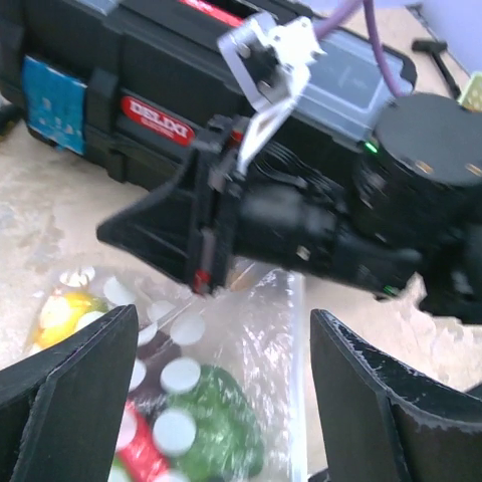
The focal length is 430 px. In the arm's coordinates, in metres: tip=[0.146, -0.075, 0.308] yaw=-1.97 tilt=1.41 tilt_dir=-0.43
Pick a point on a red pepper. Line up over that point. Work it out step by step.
Red pepper: pixel (134, 452)
Where the gripper would land: (169, 437)
Offset right in the picture ≈ -0.028 m
Offset up in the picture ≈ -0.013 m
Picture right, in the arm's axes = (cos(yaw), sin(yaw)) = (cos(-1.97), sin(-1.97)) = (-0.389, -0.921)
Picture up, in the arm's axes = (-sin(yaw), cos(yaw)) = (0.921, -0.389)
Move = offset right × picture right + offset up × picture up = -0.028 × (-0.389, -0.921) + (-0.013) × (0.921, -0.389) = (-0.001, 0.031) m
New position = tip + move = (0.146, -0.075) + (-0.001, 0.031) = (0.145, -0.044) m
Distance to move = √((-0.001)² + 0.031²) = 0.031 m
Lined up before the move (within 0.02 m)? 0.031 ≥ 0.02, so no
